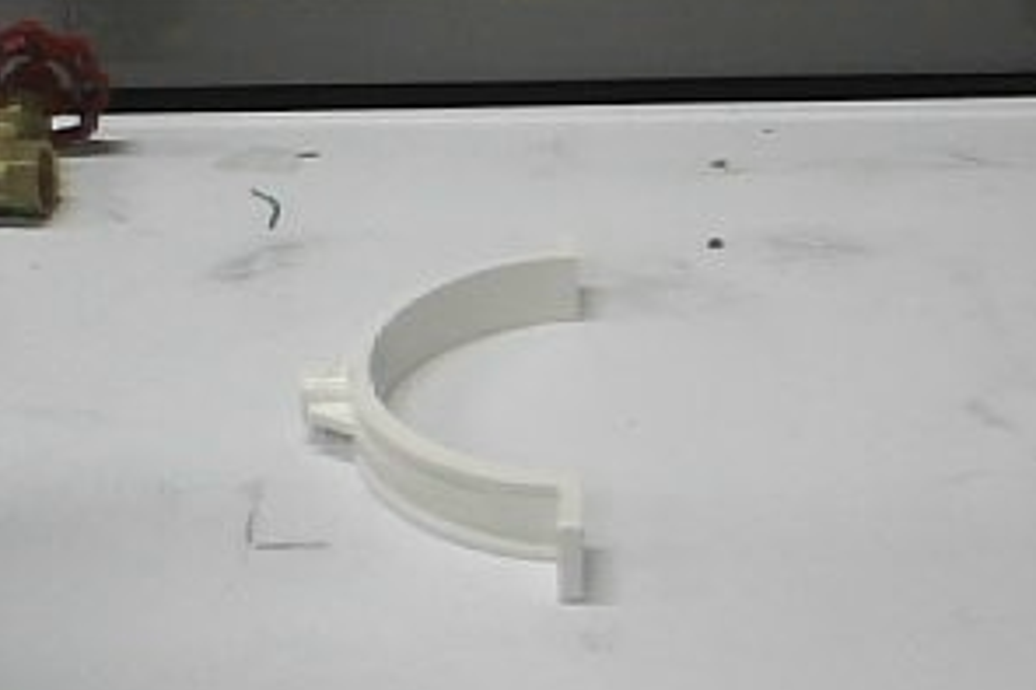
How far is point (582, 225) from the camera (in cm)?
56.7
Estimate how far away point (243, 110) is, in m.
0.656
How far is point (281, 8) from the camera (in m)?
0.653
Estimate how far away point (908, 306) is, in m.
0.509
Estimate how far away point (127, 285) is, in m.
0.528
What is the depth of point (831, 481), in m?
0.426
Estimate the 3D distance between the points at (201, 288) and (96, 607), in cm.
15.7
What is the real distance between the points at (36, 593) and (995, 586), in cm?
21.6
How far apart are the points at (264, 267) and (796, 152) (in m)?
0.197
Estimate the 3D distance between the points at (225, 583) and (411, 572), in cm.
4.2
